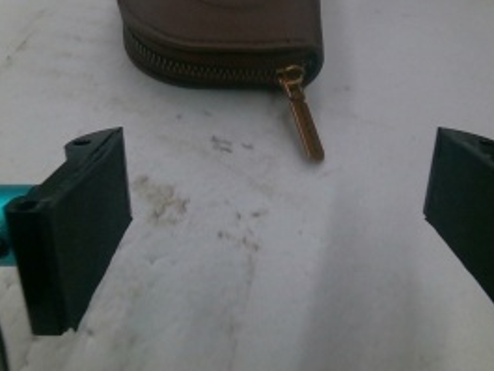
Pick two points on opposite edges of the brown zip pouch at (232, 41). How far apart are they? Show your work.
Real size ≈ 7.7 cm
Edges: (126, 43), (322, 40)
Size in pixels = √((322 - 126)² + (43 - 40)²) = 196 px
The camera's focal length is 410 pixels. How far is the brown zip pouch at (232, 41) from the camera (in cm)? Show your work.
Depth = focal length × real size / size in pixels = 410 × 7.7 / 196 = 16.1 cm
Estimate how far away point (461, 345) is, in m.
0.115
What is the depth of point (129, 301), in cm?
11.6
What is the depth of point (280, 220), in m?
0.134
